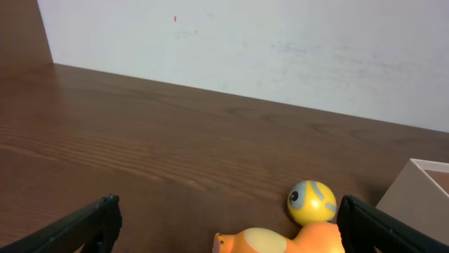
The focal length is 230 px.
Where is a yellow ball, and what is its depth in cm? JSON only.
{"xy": [311, 200], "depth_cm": 26.5}
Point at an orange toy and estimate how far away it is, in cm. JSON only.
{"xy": [318, 239], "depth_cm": 21.4}
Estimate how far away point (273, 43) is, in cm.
54.2
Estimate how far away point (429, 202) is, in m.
0.243
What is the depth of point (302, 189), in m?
0.278
